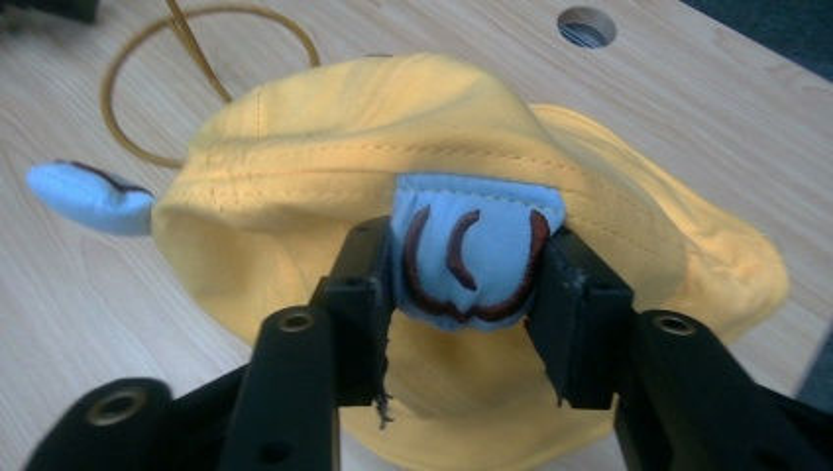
Input: Using depth, how far is the light blue ear seen at (472,252) from the wooden table seen at (708,126)? Measure in centimeters.
Output: 31.7 cm
Input: Which of these is closer to the viewer: the wooden table seen at (708,126) or the yellow hat seen at (413,148)?
Output: the yellow hat
Input: Could you tell me the width of the light blue ear seen at (472,252)? Measure in centimeters.
Output: 3.1 cm
Input: What depth does the camera see the light blue ear seen at (472,252) at? Measure in centimeters.
Output: 9.1 cm
